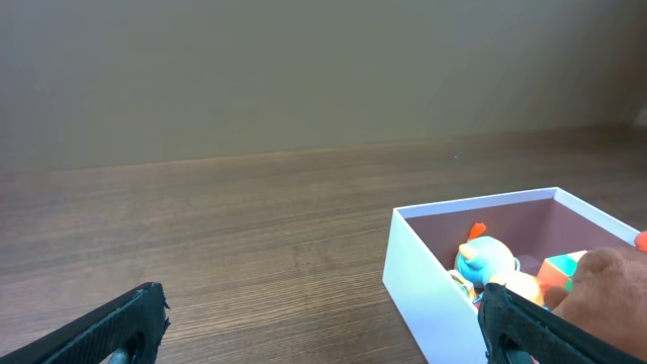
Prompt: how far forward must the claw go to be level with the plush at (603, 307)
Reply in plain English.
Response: Only counting the approach direction, the plush at (603, 307) is forward of the fingertip plane by 8.5 centimeters.

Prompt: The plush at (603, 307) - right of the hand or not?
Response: Yes

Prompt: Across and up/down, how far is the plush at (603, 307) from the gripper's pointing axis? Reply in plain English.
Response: To line the gripper up with the plush at (603, 307) in its own frame, it should move 18.3 centimeters right and 9.5 centimeters down.

